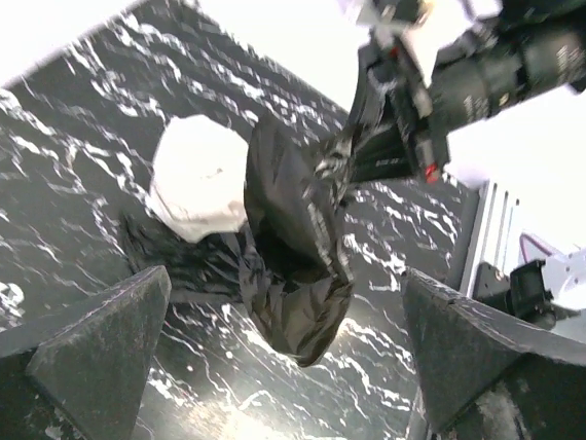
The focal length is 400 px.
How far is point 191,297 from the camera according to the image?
1.636 ft

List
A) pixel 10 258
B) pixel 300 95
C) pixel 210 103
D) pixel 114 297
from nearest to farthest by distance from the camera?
1. pixel 114 297
2. pixel 10 258
3. pixel 210 103
4. pixel 300 95

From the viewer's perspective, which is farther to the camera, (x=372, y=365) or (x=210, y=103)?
(x=210, y=103)

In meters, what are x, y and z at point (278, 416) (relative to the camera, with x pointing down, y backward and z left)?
(0.235, -0.472, 0.018)

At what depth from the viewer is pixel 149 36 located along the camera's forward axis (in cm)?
67.6

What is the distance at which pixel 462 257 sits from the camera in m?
0.715

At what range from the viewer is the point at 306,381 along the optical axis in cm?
50.5

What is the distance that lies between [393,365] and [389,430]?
84 mm

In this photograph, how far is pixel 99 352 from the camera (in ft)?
0.310

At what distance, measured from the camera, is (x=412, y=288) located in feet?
0.442

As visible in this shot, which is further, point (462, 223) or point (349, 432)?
point (462, 223)

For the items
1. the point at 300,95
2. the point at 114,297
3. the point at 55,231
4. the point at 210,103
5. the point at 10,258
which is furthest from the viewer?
the point at 300,95

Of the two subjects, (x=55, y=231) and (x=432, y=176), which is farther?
(x=55, y=231)

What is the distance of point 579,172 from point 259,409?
0.727 meters

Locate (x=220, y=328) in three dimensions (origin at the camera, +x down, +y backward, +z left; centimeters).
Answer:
(13.5, -49.4, 9.0)

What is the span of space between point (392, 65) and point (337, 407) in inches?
16.52

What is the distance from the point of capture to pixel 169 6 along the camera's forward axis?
72.7 cm

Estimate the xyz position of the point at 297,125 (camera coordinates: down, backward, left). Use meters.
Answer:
(-0.165, -0.707, -0.008)

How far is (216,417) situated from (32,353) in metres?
0.428

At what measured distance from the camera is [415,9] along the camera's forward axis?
0.209 m

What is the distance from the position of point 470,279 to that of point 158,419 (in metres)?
0.535

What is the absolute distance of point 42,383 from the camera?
73 mm

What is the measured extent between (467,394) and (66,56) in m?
0.692
